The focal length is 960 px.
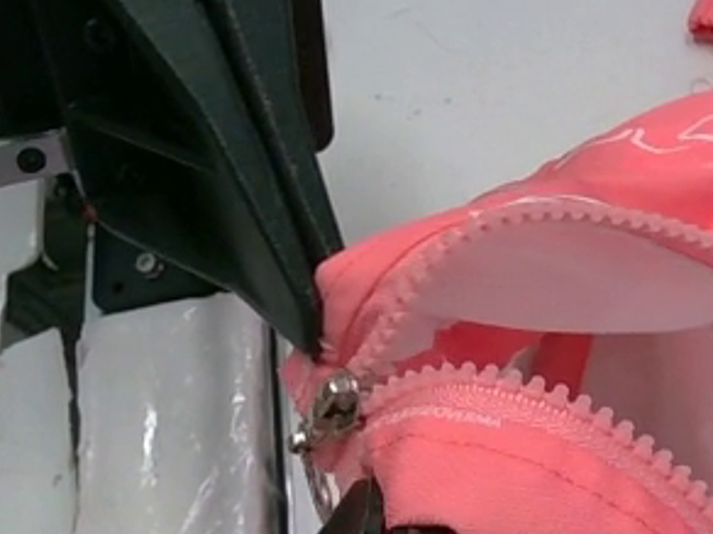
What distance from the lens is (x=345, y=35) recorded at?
0.520 meters

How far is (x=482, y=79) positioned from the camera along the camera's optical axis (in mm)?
477

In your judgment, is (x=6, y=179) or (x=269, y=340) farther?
(x=269, y=340)

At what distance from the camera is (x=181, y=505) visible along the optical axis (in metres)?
0.409

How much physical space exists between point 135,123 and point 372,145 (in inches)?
11.48

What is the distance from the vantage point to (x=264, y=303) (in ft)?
0.564

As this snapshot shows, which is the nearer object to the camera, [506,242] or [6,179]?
[506,242]

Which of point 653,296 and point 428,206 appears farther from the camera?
point 428,206

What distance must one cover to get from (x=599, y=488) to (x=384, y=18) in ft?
1.373

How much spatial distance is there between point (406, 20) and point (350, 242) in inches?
5.17

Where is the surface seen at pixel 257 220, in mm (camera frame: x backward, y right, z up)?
(-164, -16, 7)

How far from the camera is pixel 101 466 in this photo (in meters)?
0.434

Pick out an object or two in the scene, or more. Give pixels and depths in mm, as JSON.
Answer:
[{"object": "slider", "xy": [333, 405], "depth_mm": 154}]

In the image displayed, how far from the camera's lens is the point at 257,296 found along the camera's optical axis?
0.572 feet

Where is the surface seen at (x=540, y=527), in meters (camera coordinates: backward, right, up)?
(-0.125, 0.025, -0.035)

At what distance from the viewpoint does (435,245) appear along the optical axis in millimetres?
149

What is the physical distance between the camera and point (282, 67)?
0.572 feet

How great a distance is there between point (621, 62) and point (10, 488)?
349mm
